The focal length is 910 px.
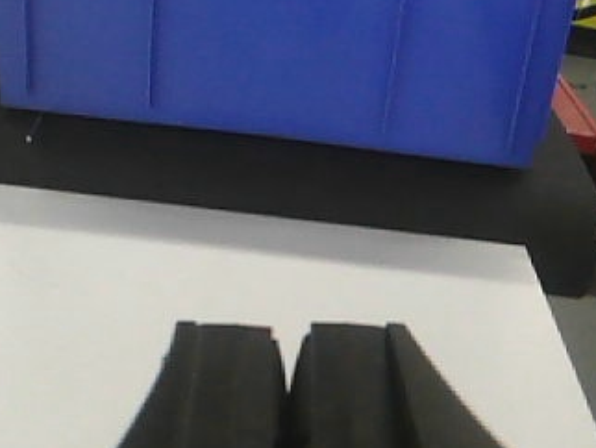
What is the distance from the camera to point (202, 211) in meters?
0.703

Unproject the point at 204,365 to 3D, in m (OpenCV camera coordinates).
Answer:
(-0.010, 0.016, 0.105)

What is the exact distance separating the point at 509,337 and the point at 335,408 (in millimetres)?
503

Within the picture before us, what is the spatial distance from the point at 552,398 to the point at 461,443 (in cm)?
45.8

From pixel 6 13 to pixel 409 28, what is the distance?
317mm

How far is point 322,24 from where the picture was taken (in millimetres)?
693

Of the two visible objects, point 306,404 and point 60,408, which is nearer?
point 306,404

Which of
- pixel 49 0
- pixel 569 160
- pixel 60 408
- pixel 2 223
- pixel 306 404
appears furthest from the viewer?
pixel 569 160

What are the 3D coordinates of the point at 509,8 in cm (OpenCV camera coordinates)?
(15.8, -16.0, 67.4)

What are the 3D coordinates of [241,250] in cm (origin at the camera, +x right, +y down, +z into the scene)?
(-4.0, 1.9, 65.6)

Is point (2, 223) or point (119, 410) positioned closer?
point (119, 410)

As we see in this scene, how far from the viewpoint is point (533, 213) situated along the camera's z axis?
714 millimetres

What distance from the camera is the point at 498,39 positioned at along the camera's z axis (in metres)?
0.686

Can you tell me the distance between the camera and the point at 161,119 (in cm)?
73.9

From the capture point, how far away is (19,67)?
73.2 centimetres

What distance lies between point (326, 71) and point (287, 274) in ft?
0.576

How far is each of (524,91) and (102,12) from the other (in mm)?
332

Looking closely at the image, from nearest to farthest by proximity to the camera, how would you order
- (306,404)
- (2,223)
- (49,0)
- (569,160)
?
(306,404) < (2,223) < (49,0) < (569,160)

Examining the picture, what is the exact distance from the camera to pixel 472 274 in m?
0.657

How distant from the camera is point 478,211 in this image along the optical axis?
71.1 cm

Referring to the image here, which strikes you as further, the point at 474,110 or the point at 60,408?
the point at 474,110

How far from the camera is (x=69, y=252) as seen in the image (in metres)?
0.628
